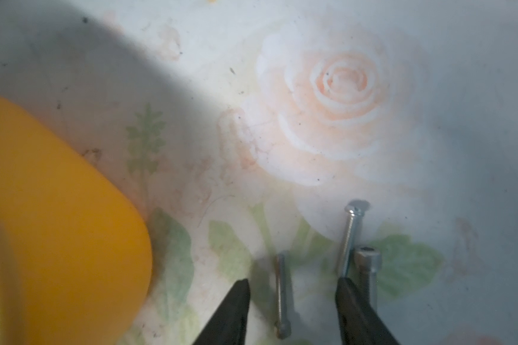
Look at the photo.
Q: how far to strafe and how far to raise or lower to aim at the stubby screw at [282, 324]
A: 0.4 centimeters left / 2.0 centimeters down
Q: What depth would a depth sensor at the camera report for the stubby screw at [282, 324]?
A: around 10.0 centimeters
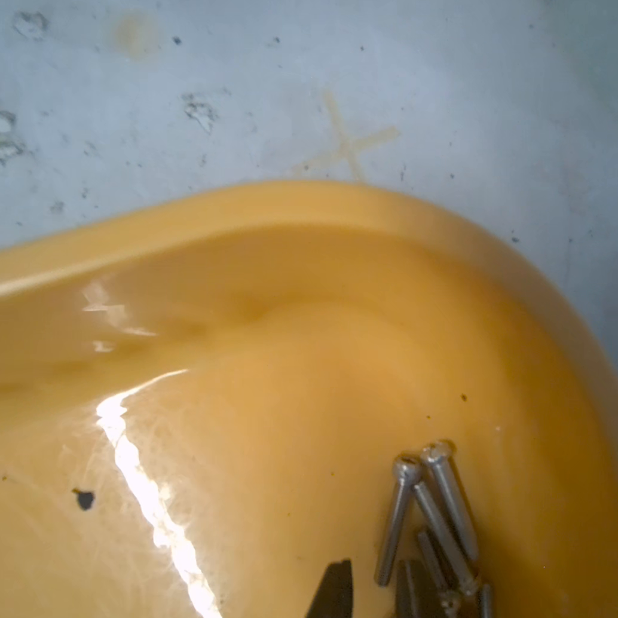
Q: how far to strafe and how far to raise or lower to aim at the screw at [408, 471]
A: 1.2 centimeters right / 0.4 centimeters up
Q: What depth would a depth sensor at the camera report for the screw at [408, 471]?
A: around 12.0 centimeters
